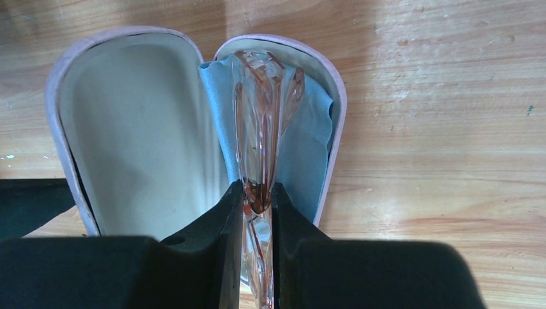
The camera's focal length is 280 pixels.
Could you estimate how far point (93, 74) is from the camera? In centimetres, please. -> 8.7 cm, roughly.
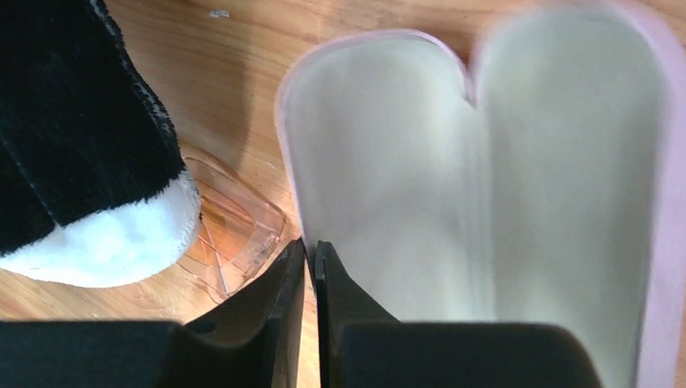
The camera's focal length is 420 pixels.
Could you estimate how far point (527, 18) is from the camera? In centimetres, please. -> 12.4 cm, roughly.
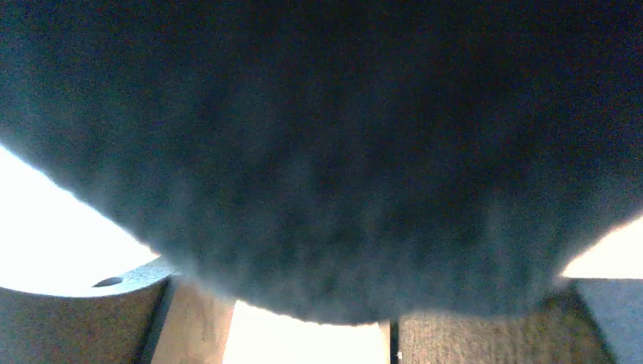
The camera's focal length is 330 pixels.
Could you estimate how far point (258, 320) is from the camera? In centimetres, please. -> 18.3 cm, roughly.
